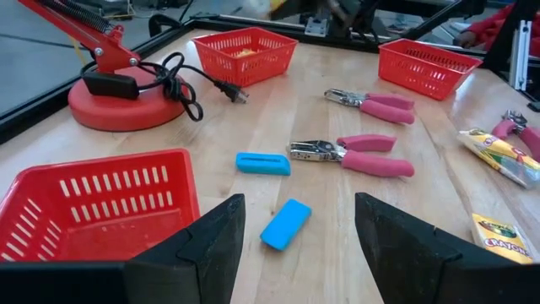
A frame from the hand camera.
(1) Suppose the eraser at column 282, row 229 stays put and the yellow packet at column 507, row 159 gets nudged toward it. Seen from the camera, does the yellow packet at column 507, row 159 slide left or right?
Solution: Left.
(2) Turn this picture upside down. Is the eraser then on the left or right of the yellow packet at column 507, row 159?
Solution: Right.
